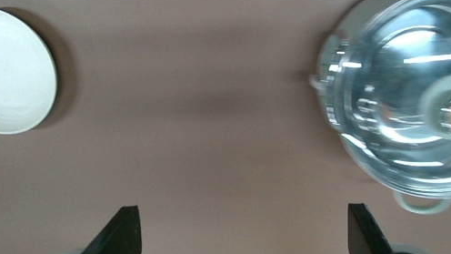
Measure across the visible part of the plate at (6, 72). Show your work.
True span ≈ 18.5 cm
Edges: (16, 17), (16, 133)
Span in pixels = 133 − 17 = 116 px
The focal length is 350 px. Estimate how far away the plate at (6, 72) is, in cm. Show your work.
Distance from the camera = focal length × true span ÷ span in pixels = 350 × 18.5 ÷ 116 = 55.8 cm
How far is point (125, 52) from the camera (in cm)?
53.3
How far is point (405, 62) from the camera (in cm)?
46.3
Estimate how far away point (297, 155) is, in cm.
55.3
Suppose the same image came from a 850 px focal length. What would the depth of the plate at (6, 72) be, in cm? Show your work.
Distance from the camera = focal length × true span ÷ span in pixels = 850 × 18.5 ÷ 116 = 135.6 cm
